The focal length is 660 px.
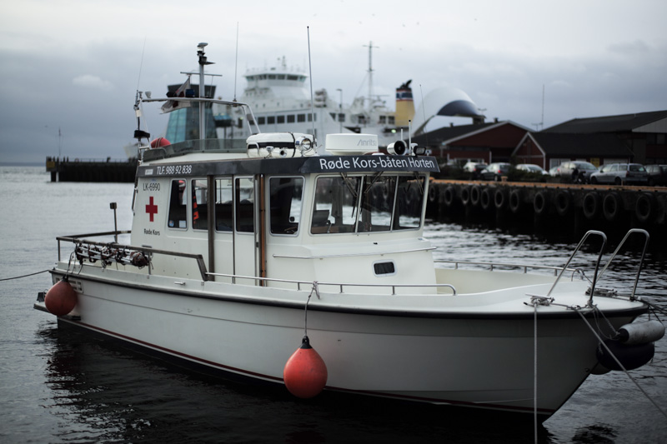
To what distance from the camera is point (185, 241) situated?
8.70 metres

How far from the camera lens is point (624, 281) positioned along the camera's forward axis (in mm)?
14469

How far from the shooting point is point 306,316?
682cm

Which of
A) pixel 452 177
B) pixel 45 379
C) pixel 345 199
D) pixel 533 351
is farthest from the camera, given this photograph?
pixel 452 177

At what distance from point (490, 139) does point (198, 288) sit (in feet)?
145

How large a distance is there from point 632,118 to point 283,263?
40843 millimetres

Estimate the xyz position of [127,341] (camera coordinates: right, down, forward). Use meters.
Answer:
(-2.93, 1.70, 9.34)

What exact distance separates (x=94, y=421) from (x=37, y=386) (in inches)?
68.7

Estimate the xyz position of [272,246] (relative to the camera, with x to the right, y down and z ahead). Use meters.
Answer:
(-0.72, 0.28, 7.69)

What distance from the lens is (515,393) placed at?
6.46 meters

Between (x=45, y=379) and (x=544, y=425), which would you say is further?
(x=45, y=379)

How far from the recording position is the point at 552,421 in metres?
7.26

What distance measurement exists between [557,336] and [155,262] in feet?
18.3

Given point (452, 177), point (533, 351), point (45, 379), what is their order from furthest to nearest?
point (452, 177) > point (45, 379) > point (533, 351)

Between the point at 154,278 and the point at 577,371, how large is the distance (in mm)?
5197

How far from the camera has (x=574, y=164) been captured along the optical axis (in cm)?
3328

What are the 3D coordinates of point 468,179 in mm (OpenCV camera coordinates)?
(7988, -2522, 38875)

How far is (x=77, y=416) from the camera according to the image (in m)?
7.69

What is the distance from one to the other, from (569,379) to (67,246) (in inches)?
776

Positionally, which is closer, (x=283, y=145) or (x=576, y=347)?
(x=576, y=347)

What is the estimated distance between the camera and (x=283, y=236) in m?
7.62

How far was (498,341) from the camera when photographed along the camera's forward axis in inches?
247

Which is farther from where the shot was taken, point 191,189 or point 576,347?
point 191,189
